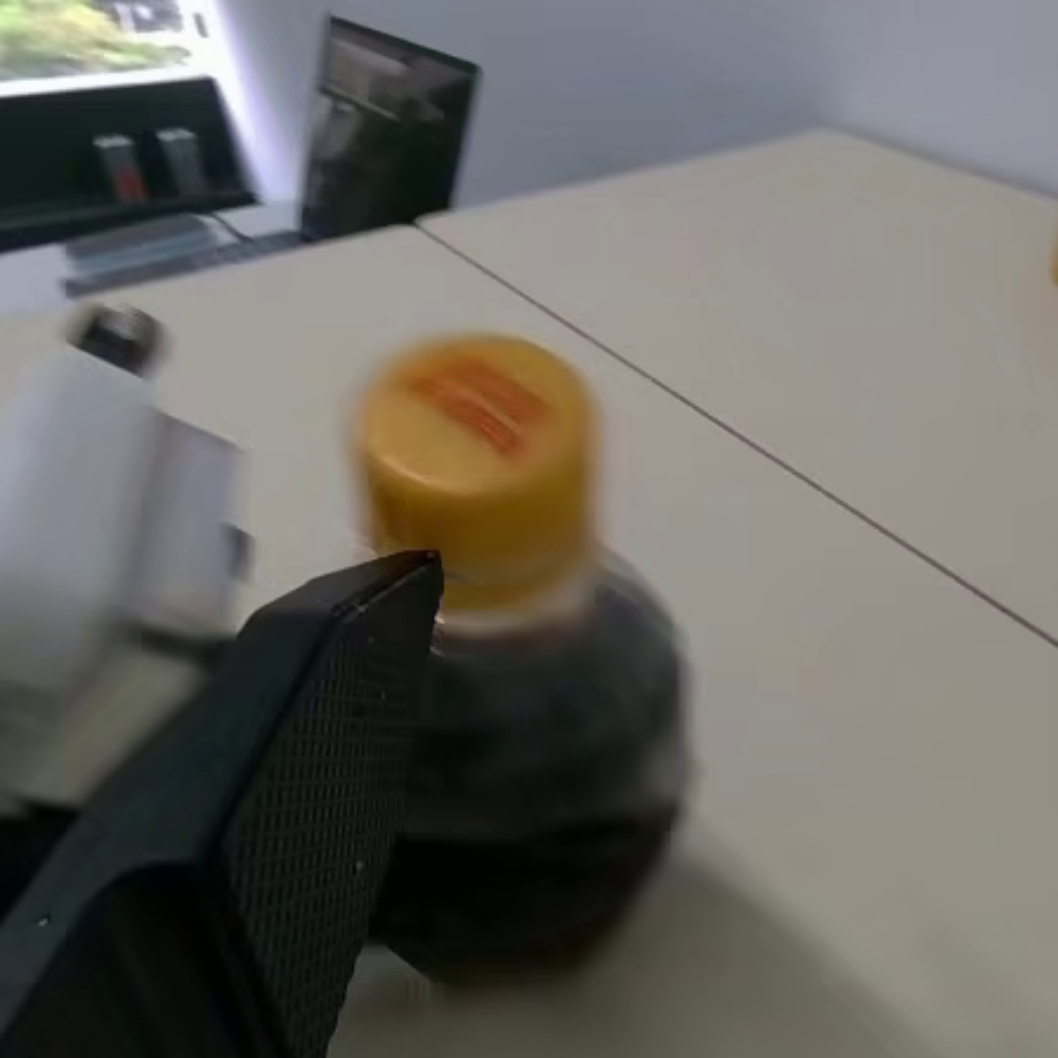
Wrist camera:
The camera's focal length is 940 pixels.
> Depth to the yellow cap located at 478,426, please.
I'd estimate 116 millimeters.
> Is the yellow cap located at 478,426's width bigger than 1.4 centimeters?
yes
